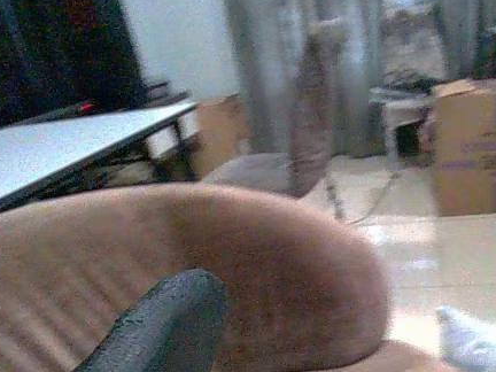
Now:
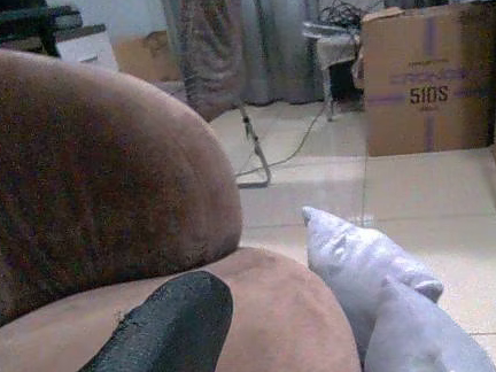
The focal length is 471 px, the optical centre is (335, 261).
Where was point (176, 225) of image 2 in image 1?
[343, 329]
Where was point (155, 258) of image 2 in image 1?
[324, 355]
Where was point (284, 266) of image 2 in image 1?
[432, 365]
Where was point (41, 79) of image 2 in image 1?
[248, 216]
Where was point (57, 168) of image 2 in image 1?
[256, 285]
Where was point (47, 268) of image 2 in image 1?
[237, 363]
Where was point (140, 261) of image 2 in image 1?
[310, 357]
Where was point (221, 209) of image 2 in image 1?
[376, 313]
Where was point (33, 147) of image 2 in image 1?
[239, 269]
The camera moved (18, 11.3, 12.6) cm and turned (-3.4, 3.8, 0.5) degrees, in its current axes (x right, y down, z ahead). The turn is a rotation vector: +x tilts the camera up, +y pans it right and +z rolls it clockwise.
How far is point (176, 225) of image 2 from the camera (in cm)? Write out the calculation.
Same point in image 1: (343, 329)
Lens distortion: small
Without the rotation = (343, 329) rotated by (3.4, -3.8, -0.5) degrees = (312, 301)
Shift in x = 312 - 176 = 136 px
Pixels from centre = 312 - 335 = -23 px
Depth = (focal length * move right - pixels from centre * move ahead) / shift = (471 * 18 - (-23) * 12.6) / 136 = (8478 - (-289.8)) / 136 = 8767.8 / 136 = 64.5 cm
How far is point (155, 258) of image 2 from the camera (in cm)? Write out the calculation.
Same point in image 1: (324, 355)
Lens distortion: small
Without the rotation = (324, 355) rotated by (3.4, -3.8, -0.5) degrees = (294, 327)
Shift in x = 294 - 155 = 139 px
Pixels from centre = 294 - 335 = -41 px
Depth = (focal length * move right - pixels from centre * move ahead) / shift = (471 * 18 - (-41) * 12.6) / 139 = (8478 - (-516.6)) / 139 = 8994.6 / 139 = 64.7 cm
